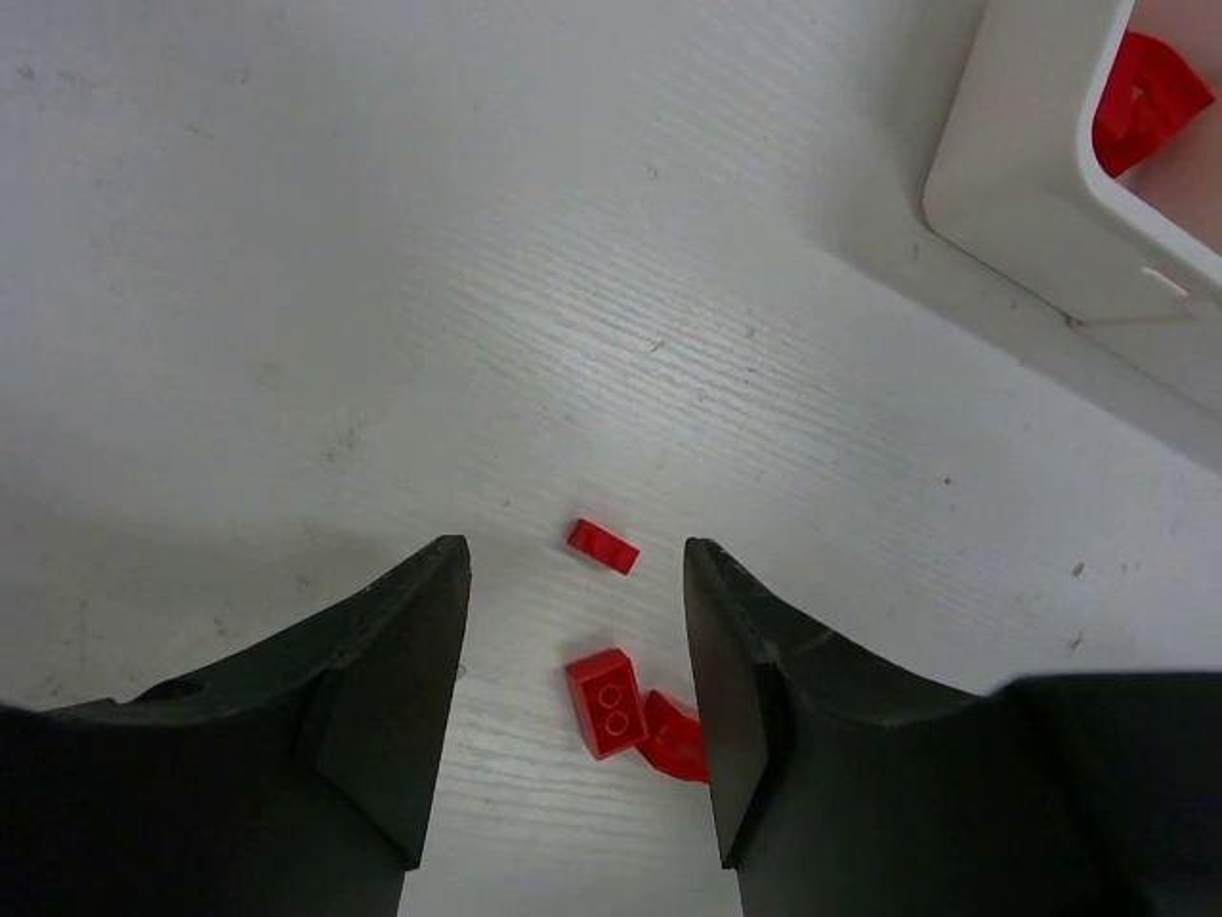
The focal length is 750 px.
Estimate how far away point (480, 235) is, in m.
0.184
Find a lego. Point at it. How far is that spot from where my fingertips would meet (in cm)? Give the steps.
Where the fingertips would meet: at (585, 550), depth ≈ 14.9 cm
Lego: at (604, 692), depth ≈ 19.6 cm
Forward = object depth - fingertip depth = 19.6 - 14.9 = 4.7 cm
Right of the fingertips ≈ 0.3 cm
Down from the fingertips ≈ 4.2 cm
Straight-line distance = sqrt(forward^2 + right^2 + down^2) = sqrt(4.7^2 + 0.3^2 + 4.2^2) = 6.3 cm
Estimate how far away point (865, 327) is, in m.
0.225
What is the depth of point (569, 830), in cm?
20.4
